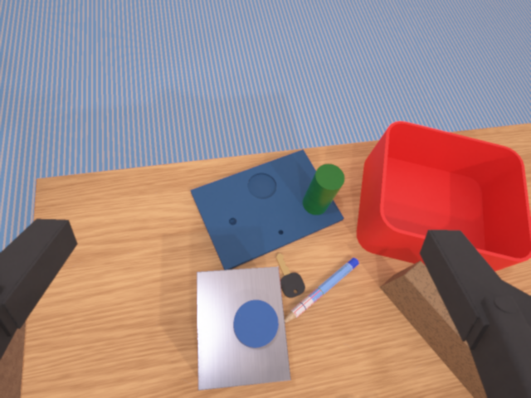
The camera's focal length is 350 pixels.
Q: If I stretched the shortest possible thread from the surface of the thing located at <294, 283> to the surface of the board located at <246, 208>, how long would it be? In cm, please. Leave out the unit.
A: 0.6
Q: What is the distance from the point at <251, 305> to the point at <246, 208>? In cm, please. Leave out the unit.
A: 13.5
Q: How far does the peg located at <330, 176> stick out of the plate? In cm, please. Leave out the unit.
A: 6.3
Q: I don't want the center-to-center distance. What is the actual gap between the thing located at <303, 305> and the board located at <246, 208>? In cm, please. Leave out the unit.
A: 4.2
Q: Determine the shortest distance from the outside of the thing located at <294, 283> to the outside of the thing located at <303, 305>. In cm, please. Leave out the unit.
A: 0.5
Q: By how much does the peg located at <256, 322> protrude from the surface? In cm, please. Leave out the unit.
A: 1.2
